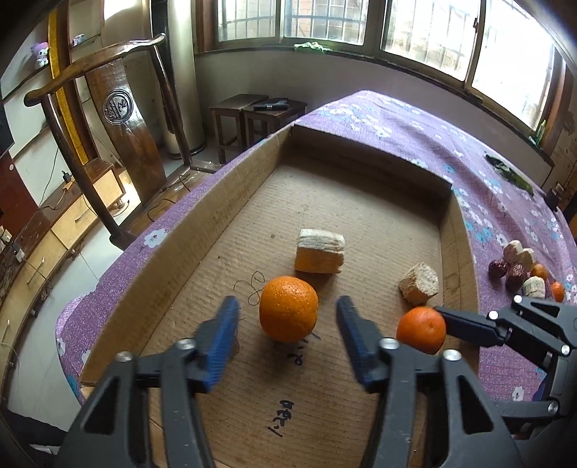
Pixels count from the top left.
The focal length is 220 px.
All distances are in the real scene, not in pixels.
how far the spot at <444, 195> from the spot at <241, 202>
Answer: 223 mm
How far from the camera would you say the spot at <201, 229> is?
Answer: 144 mm
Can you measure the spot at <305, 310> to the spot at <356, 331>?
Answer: 29 mm
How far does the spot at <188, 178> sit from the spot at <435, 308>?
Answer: 726 mm
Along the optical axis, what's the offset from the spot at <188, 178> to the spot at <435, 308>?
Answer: -533 mm
